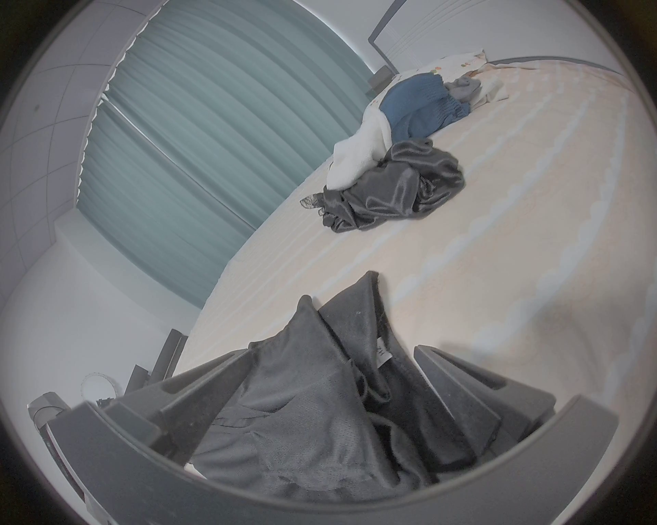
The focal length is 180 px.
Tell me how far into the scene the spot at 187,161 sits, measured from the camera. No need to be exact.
116 centimeters
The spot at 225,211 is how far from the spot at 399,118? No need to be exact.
167 centimeters
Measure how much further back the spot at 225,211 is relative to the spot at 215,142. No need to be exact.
34 centimeters
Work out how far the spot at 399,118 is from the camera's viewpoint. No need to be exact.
25 centimeters
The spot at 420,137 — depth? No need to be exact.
29 centimeters
